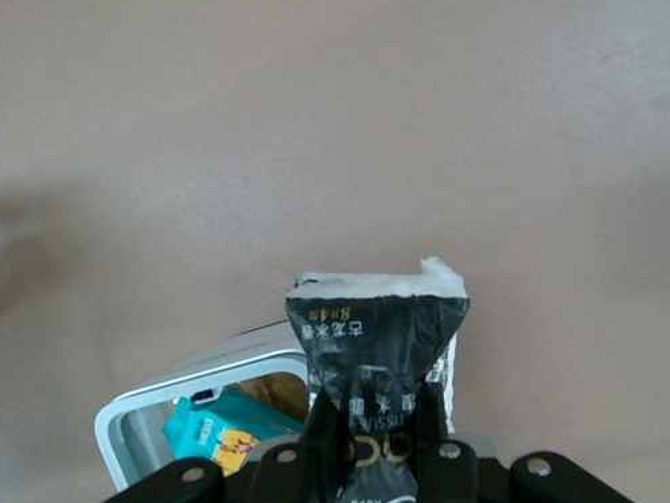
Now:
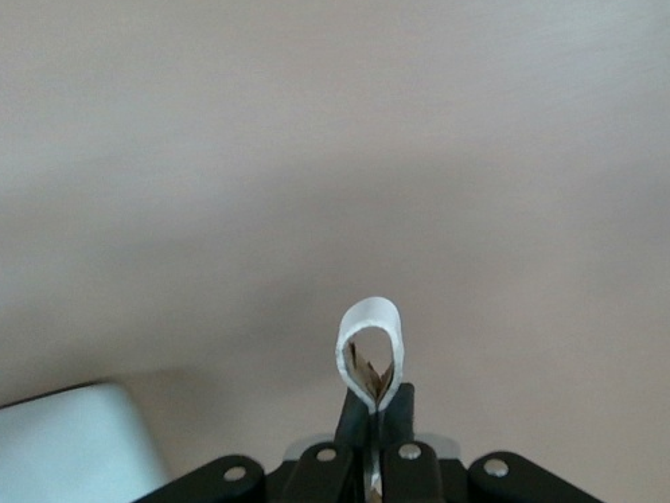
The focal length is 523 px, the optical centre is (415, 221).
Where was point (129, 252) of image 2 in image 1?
[382, 183]
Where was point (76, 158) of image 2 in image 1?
[342, 99]
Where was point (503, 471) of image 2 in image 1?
on the gripper
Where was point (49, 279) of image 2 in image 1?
[307, 209]
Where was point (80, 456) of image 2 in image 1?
hidden
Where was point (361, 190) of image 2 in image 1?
[602, 120]
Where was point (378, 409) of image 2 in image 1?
on the gripper
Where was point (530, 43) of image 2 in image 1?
out of view
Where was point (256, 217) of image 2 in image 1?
[501, 148]
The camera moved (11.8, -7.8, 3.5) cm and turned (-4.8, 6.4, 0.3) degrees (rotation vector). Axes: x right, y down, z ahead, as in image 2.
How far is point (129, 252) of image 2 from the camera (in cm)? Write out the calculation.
Same point in image 1: (382, 183)
Lens distortion: small
Without the rotation = (382, 183) rotated by (4.8, -6.4, -0.3) degrees = (322, 138)
Disparity in x = 322 - 129 = 193 px
Pixels from centre = 322 - 415 = -93 px
Depth = (focal length * move right - pixels from centre * move ahead) / disparity = (523 * 11.8 - (-93) * 3.5) / 193 = (6171.4 - (-325.5)) / 193 = 6496.9 / 193 = 33.7 cm
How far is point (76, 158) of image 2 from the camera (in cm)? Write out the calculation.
Same point in image 1: (342, 99)
Lens distortion: small
Without the rotation = (342, 99) rotated by (4.8, -6.4, -0.3) degrees = (278, 49)
Disparity in x = 278 - 76 = 202 px
Pixels from centre = 278 - 415 = -137 px
Depth = (focal length * move right - pixels from centre * move ahead) / disparity = (523 * 11.8 - (-137) * 3.5) / 202 = (6171.4 - (-479.5)) / 202 = 6650.9 / 202 = 32.9 cm
